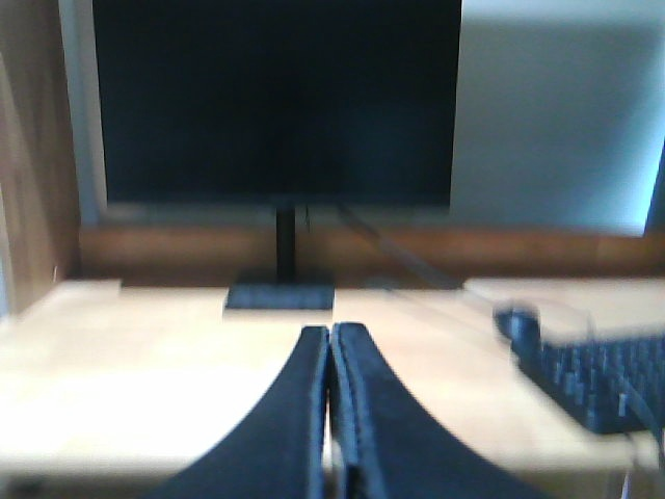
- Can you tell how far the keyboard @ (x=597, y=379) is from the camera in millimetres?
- Approx. 577mm.
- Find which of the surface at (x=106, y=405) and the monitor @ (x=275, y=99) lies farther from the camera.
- The monitor @ (x=275, y=99).
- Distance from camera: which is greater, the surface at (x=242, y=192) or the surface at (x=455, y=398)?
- The surface at (x=242, y=192).
